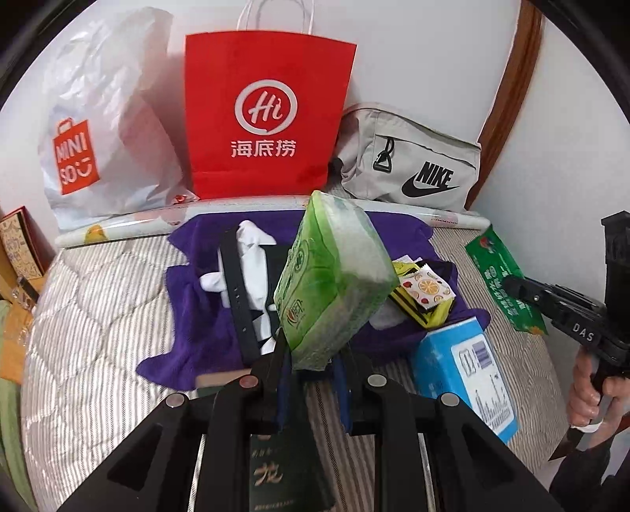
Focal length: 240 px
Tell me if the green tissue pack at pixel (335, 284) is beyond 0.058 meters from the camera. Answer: Yep.
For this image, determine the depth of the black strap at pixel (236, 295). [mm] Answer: Looks like 219 millimeters.
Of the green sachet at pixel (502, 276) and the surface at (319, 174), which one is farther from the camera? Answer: Probably the surface at (319, 174).
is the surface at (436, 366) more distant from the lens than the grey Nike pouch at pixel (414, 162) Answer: Nope.
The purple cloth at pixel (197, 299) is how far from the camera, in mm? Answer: I'd estimate 221 millimeters.
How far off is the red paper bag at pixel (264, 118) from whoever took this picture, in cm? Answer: The depth is 28.1 centimeters.
